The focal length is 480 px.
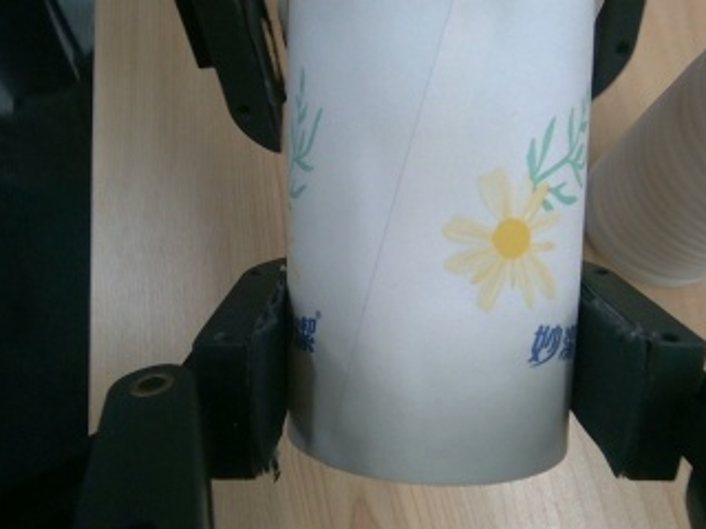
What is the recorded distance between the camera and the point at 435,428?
69mm

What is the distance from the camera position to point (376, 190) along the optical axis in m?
0.06

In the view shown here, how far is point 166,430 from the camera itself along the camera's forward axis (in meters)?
0.06

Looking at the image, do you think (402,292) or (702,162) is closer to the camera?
(402,292)

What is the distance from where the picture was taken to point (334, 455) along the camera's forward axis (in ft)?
0.25

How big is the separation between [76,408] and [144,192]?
0.10 m

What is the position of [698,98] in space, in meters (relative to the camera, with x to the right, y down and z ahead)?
(0.107, -0.052, 0.141)

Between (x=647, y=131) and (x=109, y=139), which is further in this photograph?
(x=109, y=139)

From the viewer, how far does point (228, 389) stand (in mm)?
68

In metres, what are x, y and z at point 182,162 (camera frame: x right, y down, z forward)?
(-0.079, -0.048, 0.228)

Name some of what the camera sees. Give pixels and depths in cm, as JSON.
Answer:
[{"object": "cup", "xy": [411, 166], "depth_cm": 6.2}]

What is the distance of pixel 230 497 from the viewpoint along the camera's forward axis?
18.4cm

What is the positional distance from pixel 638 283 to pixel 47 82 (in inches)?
18.41

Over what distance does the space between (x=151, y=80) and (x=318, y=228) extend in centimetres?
21.4

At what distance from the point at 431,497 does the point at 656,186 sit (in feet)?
0.47

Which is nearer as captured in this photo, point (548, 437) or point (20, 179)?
point (548, 437)

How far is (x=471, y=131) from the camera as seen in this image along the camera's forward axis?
0.06 metres

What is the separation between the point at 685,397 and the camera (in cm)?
6.6
